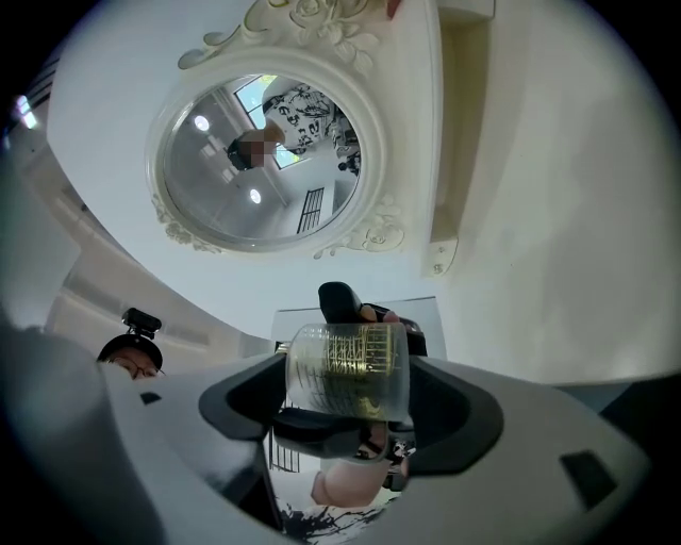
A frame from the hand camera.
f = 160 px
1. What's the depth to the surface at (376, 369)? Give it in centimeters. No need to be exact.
9
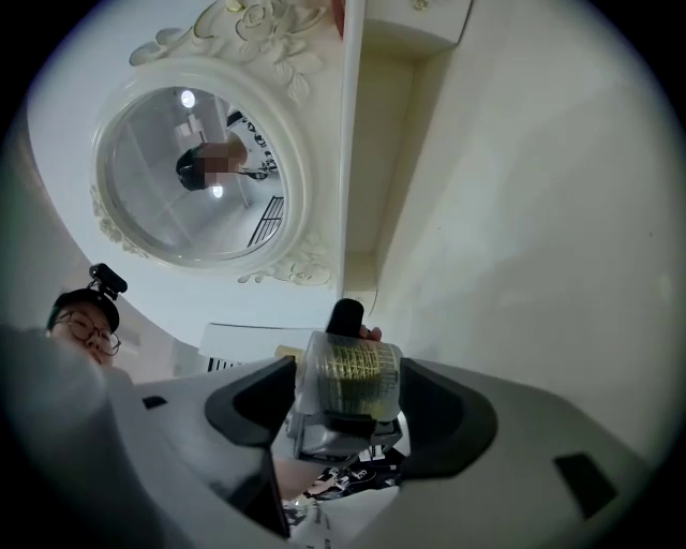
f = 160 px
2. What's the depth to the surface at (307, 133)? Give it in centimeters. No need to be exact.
19
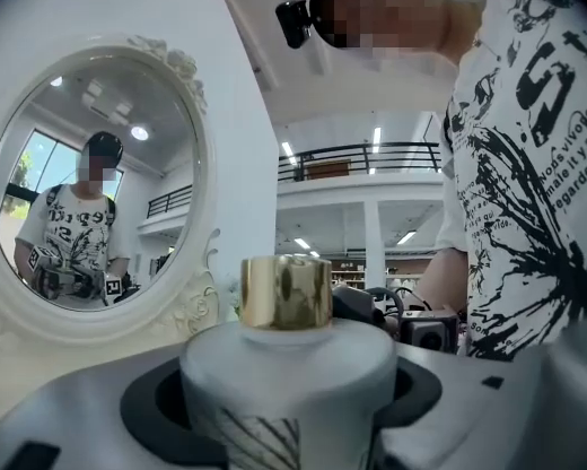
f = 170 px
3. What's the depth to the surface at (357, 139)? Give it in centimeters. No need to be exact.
403
